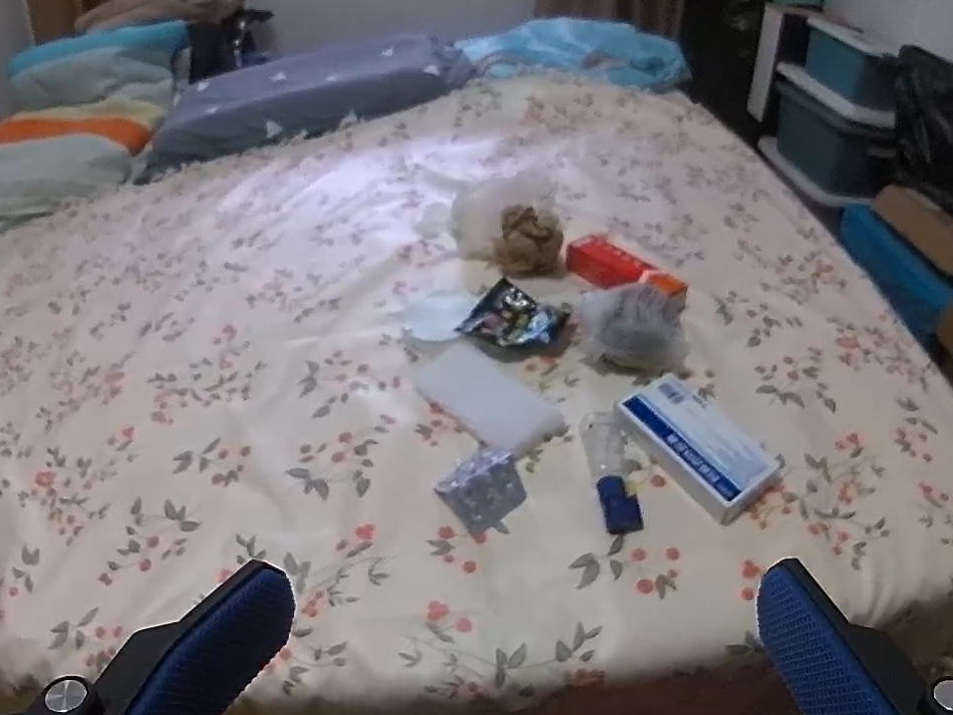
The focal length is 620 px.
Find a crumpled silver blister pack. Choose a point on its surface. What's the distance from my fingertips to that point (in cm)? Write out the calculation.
Where the fingertips would meet: at (507, 562), depth ~ 13.1 cm
Crumpled silver blister pack: at (480, 492), depth ~ 44.6 cm
Ahead = object depth - fingertip depth = 44.6 - 13.1 = 31.5 cm
Right of the fingertips ~ -2.0 cm
Down from the fingertips ~ 3.1 cm
Straight-line distance = sqrt(ahead**2 + right**2 + down**2) = sqrt(31.5**2 + (-2.0)**2 + 3.1**2) = 31.7 cm
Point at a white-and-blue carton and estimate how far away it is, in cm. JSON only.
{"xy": [700, 447], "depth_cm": 46.8}
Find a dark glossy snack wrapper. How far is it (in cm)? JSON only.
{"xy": [515, 322], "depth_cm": 59.1}
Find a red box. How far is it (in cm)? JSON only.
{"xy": [610, 262], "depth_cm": 62.8}
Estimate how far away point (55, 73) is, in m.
1.022
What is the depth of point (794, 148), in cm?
158.8
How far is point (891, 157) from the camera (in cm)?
132.0
